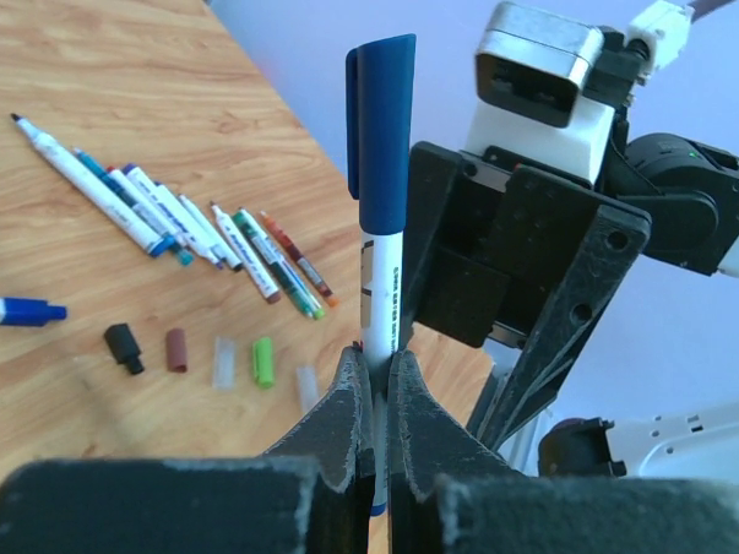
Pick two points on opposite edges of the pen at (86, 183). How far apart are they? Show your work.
Actual size ≈ 13.5 cm
Edge pixels: (16, 123), (164, 250)
Size in the image = √((164 - 16)² + (250 - 123)²) = 195 px
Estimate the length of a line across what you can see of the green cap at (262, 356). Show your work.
Actual size ≈ 4.0 cm
Edge pixels: (261, 338), (264, 387)
Size in the image = √((264 - 261)² + (387 - 338)²) = 49 px
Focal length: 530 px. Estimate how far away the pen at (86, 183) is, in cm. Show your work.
Distance from the camera = focal length × actual size / size in the image = 530 × 13.5 / 195 = 36.7 cm
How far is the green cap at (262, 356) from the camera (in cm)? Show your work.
Distance from the camera = focal length × actual size / size in the image = 530 × 4.0 / 49 = 43.3 cm
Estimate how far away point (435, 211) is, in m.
0.23
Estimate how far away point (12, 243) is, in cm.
32.7
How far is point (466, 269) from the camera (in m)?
0.25
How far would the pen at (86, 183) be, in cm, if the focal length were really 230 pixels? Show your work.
Distance from the camera = focal length × actual size / size in the image = 230 × 13.5 / 195 = 15.9 cm
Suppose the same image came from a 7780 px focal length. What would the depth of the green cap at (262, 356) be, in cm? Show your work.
Distance from the camera = focal length × actual size / size in the image = 7780 × 4.0 / 49 = 635.1 cm
